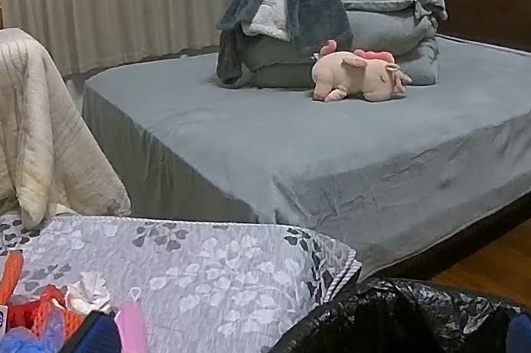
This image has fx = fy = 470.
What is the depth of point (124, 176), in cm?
168.3
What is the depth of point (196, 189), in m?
1.096
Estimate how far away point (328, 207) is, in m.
1.002
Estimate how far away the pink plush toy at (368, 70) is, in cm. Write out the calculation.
Real size ≈ 27.9 cm
Endpoints: (312, 70), (400, 70)
Size in the image = 400 − 312 = 88 px
Distance from the camera = focal length × real size / size in the image = 470 × 27.9 / 88 = 149.0 cm
